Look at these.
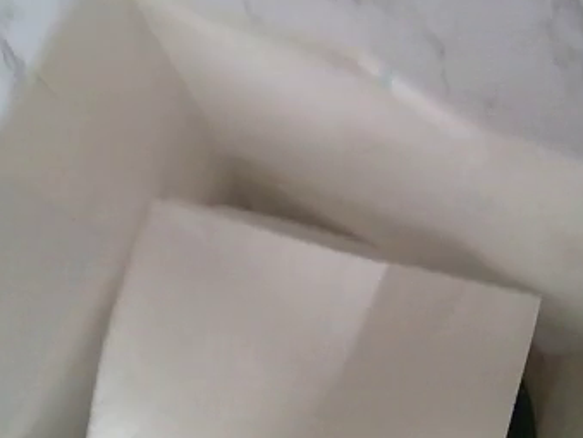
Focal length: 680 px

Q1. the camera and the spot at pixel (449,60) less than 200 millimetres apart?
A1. Nope.

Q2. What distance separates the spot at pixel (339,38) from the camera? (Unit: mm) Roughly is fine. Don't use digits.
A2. Three hundred seventy-three millimetres.

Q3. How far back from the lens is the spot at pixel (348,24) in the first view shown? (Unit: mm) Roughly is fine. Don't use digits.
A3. Three hundred seventy-four millimetres.

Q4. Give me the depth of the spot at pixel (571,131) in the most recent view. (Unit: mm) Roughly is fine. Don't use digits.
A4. Three hundred fifty-two millimetres.

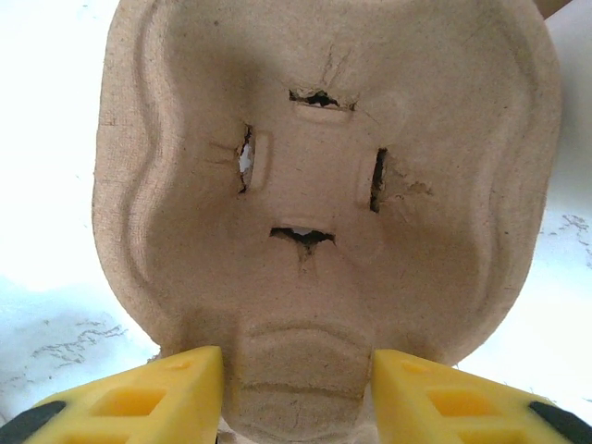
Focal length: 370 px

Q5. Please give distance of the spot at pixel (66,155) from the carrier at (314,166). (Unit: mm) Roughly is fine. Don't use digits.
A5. One hundred nine millimetres.

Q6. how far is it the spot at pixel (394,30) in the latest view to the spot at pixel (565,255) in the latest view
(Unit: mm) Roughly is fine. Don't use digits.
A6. One hundred fifty-three millimetres.

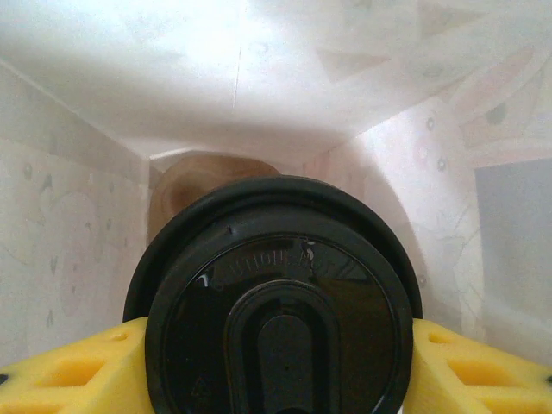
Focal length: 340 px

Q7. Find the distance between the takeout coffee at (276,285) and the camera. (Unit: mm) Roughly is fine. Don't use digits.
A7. Seventy-nine millimetres.

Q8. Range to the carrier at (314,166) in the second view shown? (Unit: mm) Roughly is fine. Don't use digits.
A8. One hundred twenty-two millimetres.

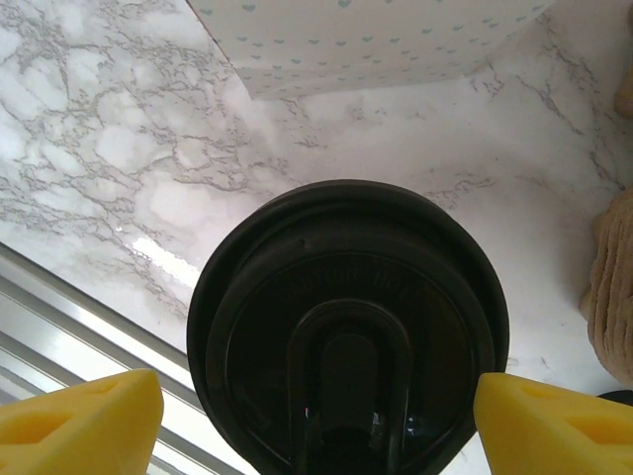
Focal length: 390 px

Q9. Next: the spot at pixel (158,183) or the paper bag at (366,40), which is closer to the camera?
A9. The paper bag at (366,40).

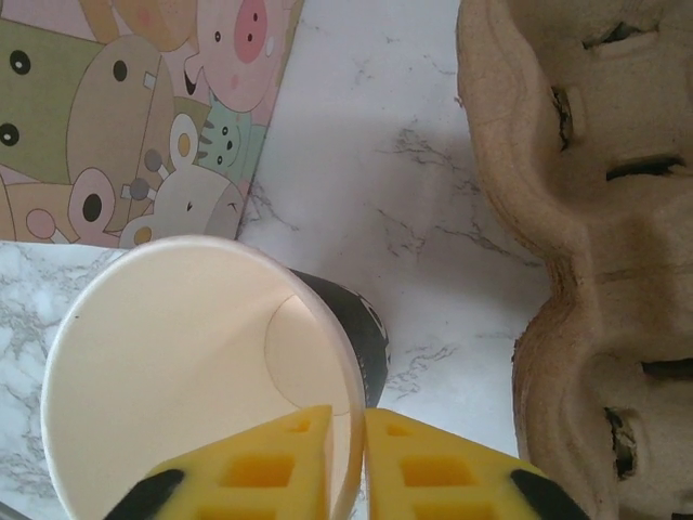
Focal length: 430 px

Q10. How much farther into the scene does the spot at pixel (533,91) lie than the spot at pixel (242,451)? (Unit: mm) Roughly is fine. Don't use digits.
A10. Thirty-nine millimetres.

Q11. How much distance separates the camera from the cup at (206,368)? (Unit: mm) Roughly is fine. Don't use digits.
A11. One hundred sixty millimetres.

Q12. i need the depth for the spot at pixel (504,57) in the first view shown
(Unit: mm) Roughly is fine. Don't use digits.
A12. Three hundred sixty-three millimetres.

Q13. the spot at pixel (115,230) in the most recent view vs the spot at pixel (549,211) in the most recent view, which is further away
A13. The spot at pixel (115,230) in the most recent view.

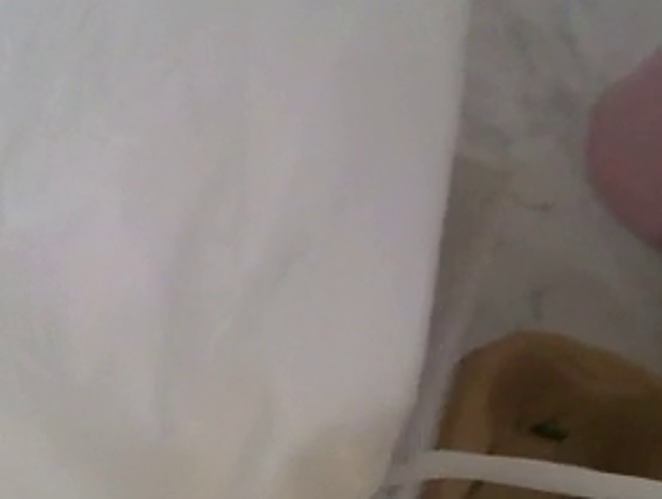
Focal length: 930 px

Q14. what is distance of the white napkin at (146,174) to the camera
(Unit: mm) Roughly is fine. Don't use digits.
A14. One hundred twenty-four millimetres.

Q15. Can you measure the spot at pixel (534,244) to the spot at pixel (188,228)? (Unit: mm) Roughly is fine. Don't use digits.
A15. Three hundred seventy-six millimetres.

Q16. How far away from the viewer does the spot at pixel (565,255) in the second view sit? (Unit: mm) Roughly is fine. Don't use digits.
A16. One hundred seventy-eight millimetres.

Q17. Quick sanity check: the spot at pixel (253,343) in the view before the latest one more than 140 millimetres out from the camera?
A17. Yep.

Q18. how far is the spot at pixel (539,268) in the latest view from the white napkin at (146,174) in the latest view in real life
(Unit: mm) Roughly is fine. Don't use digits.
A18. Three hundred seventy-three millimetres.

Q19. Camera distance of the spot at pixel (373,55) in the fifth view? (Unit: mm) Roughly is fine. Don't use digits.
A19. Two hundred four millimetres.

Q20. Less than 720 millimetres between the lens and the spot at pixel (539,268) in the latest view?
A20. Yep.

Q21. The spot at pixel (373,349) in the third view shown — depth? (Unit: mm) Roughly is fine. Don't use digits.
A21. Eighty-two millimetres.

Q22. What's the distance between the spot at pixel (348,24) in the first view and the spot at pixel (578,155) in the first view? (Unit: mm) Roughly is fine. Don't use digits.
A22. One hundred forty millimetres.

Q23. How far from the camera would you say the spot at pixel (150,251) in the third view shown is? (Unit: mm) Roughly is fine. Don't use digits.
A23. Ninety-three millimetres.

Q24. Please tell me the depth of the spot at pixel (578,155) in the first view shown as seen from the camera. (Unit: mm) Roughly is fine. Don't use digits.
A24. Three hundred forty-nine millimetres.

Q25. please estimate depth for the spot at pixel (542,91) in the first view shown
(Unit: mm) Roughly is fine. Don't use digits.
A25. Three hundred fifty-seven millimetres.

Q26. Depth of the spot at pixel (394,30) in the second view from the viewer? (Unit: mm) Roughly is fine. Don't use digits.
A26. Ninety-one millimetres.

